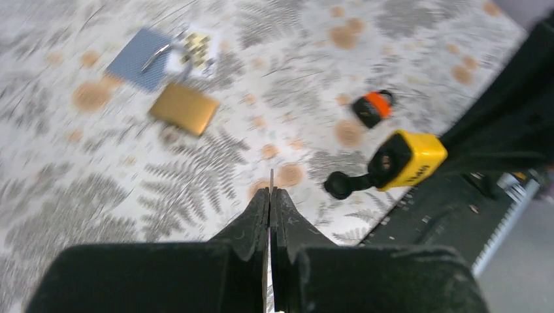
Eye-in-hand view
farther object (point (x=125, y=143) | point (x=436, y=17)) ... point (x=436, y=17)
farther object (point (x=61, y=126) | point (x=449, y=167)) ... point (x=61, y=126)
farther object (point (x=100, y=128) | point (x=509, y=185)) ... point (x=509, y=185)
distance between point (x=509, y=185) and point (x=61, y=126) ... 601 millimetres
estimated depth of point (x=242, y=203) ... 324 millimetres
distance from point (x=100, y=128) to point (x=449, y=167) ... 353 millimetres
measured distance point (x=436, y=17) to point (x=125, y=143) ... 567 millimetres
